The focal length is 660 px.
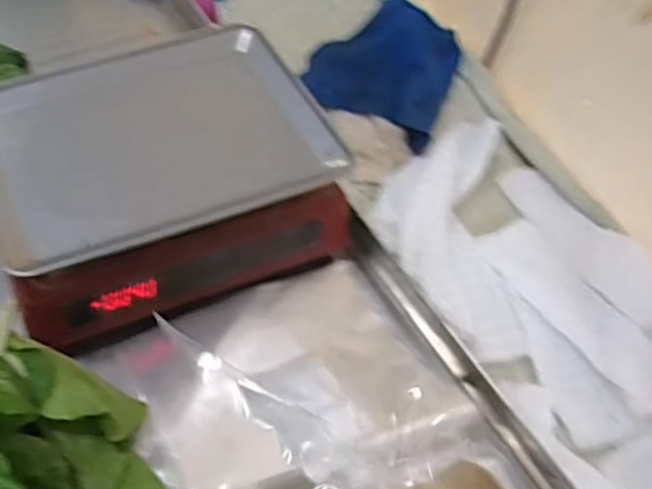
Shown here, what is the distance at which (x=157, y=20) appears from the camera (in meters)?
0.976

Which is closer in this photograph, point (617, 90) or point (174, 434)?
point (174, 434)

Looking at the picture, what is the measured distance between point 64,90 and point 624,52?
21.80 inches

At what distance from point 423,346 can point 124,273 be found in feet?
0.952

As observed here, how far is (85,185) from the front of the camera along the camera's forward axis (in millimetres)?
589

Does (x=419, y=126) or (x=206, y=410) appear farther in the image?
(x=419, y=126)

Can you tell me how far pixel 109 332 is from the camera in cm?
60.6

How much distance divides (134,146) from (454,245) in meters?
0.344

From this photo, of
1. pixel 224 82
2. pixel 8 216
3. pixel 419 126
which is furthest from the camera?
pixel 419 126

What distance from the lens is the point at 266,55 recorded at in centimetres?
70.4

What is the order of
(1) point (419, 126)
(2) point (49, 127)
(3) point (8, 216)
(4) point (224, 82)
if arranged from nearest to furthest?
(3) point (8, 216)
(2) point (49, 127)
(4) point (224, 82)
(1) point (419, 126)

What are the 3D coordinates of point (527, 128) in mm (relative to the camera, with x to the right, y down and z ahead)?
(226, -133, 850)

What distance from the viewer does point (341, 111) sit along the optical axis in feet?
2.754

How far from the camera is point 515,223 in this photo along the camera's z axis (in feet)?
2.516

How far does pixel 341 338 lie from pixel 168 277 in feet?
0.562

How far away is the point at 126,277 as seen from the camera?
57.3 cm

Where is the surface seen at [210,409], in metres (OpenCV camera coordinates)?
(-0.102, 0.145, 0.572)

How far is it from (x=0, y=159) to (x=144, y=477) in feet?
1.037

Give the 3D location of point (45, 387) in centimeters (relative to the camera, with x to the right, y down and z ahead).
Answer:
(-22.3, 11.4, 49.4)

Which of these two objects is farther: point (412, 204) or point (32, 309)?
point (412, 204)

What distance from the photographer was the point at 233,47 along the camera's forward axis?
0.713m

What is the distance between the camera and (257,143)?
644mm

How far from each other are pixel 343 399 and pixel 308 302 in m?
0.121
